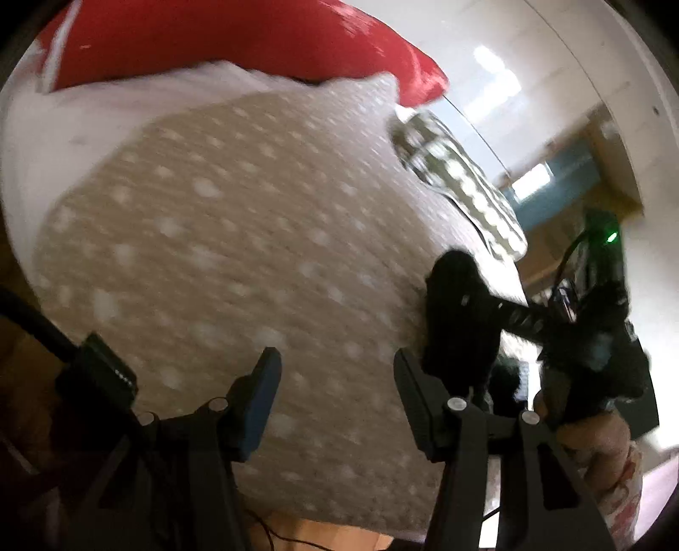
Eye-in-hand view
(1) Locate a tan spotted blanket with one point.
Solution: (238,237)
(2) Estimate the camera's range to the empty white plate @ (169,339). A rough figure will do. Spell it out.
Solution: empty white plate not found
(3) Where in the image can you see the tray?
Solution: can't see any tray
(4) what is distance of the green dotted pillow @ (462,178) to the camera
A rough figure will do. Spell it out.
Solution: forty-three centimetres
